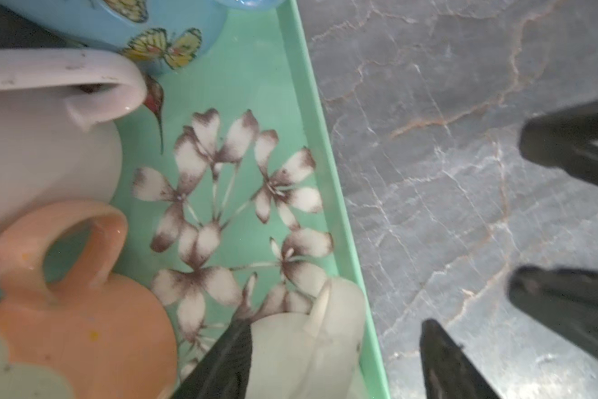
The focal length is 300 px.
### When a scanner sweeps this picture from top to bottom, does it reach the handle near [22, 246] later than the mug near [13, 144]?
Yes

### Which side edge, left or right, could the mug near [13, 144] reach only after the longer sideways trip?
Right

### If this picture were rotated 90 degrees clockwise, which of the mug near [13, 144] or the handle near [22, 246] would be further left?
The handle

